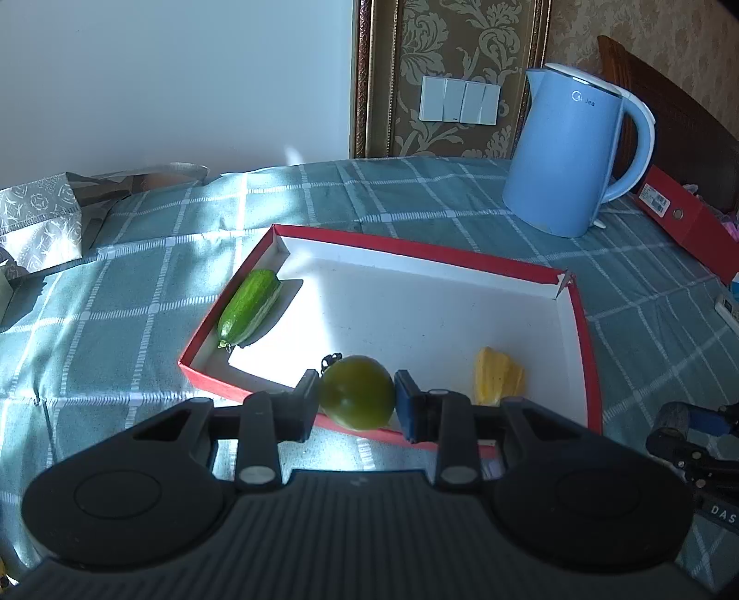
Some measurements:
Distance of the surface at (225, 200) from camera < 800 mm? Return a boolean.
True
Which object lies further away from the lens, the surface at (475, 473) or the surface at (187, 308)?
The surface at (187, 308)
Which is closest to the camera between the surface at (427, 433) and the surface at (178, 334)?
The surface at (427, 433)
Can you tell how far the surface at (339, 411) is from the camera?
Approx. 135 mm
